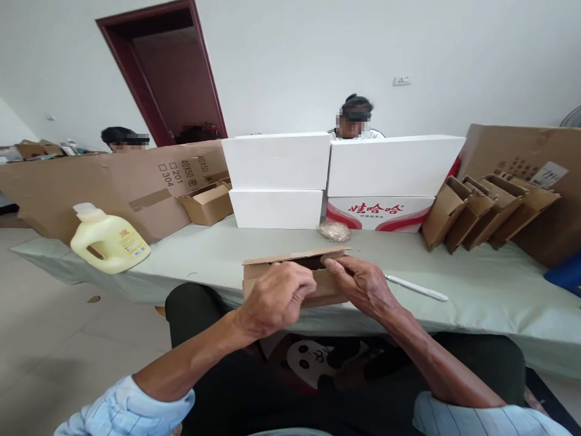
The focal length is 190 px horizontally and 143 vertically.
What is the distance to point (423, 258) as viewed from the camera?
24.87 inches

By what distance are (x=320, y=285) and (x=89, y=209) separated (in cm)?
64.9

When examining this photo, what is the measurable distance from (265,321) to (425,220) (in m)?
0.71

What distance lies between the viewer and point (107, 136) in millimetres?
1032

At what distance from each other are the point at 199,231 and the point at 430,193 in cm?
87.5

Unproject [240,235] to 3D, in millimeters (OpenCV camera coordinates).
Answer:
(-208, 94, 764)

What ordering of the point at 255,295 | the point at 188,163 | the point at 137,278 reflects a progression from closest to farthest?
1. the point at 255,295
2. the point at 137,278
3. the point at 188,163

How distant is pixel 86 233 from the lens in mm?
480

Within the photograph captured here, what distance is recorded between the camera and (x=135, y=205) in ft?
2.03

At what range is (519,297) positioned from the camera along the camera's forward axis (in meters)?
0.51

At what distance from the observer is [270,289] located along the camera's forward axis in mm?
226

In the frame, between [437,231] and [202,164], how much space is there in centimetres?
95.1

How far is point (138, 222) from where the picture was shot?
64.4 cm

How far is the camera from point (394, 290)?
52.1 centimetres

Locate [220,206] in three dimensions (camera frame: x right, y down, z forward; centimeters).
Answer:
(-32.4, -6.9, 85.1)

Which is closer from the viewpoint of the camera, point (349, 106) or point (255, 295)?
point (255, 295)

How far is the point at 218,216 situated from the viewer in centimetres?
86.0

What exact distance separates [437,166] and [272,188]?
0.51m

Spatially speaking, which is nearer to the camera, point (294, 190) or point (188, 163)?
point (294, 190)

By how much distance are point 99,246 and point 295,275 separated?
647 millimetres

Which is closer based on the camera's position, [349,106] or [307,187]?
[307,187]

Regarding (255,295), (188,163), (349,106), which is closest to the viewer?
(255,295)

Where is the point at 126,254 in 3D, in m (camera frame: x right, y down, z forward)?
(-0.528, 0.158, 0.575)
